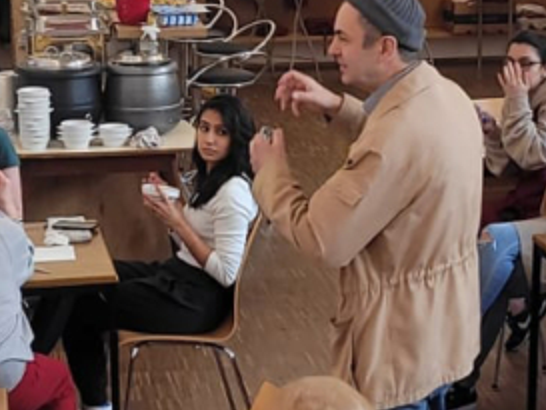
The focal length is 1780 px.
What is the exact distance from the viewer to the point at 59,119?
7594 millimetres

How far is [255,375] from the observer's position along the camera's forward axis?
6.76m

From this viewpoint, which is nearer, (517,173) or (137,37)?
(517,173)

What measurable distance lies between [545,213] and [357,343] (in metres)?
2.61

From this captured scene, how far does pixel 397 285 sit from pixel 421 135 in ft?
1.29

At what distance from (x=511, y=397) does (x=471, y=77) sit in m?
8.26

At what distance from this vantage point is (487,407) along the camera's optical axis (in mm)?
6394

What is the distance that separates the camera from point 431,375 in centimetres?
429

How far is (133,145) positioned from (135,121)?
12.5 inches

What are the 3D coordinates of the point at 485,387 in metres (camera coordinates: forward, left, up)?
(6.59, -0.78, -0.67)

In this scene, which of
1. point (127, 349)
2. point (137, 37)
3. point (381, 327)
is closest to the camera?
point (381, 327)

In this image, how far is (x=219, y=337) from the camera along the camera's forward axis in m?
5.74

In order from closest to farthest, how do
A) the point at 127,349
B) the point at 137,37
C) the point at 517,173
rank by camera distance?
the point at 127,349 < the point at 517,173 < the point at 137,37

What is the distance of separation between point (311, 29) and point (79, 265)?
1006 centimetres

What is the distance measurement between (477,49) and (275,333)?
8.51 m

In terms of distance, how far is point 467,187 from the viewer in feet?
13.7

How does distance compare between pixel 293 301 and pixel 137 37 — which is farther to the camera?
pixel 137 37

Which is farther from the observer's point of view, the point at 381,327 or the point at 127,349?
the point at 127,349

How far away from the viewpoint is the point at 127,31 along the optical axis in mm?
9180

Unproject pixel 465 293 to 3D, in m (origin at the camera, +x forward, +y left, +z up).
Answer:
(4.34, -0.46, -0.21)

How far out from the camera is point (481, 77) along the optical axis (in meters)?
14.4

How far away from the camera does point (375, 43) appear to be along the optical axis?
410 centimetres

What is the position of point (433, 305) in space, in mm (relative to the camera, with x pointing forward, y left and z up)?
(4254, -379, -238)
